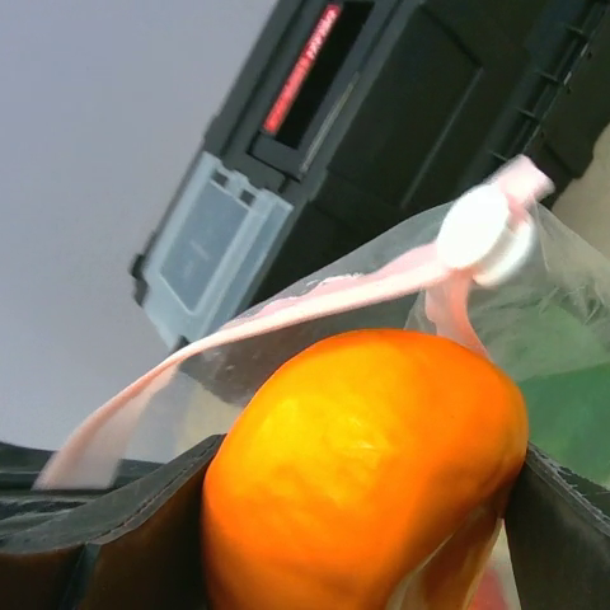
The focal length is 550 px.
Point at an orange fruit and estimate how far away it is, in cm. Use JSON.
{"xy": [364, 469], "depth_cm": 9.2}
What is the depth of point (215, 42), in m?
0.74
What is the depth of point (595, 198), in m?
0.41
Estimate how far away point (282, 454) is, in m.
0.10
